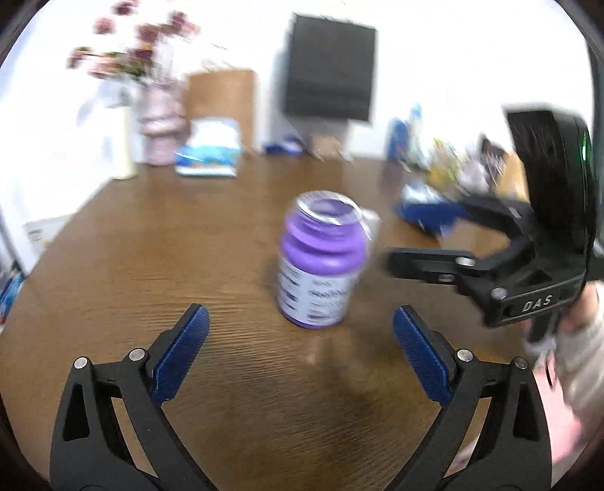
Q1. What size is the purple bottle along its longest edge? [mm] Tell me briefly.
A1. Somewhere around 111 mm.

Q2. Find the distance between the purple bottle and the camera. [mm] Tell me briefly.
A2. That's 150 mm.

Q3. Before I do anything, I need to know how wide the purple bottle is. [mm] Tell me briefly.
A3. I'd estimate 60 mm.

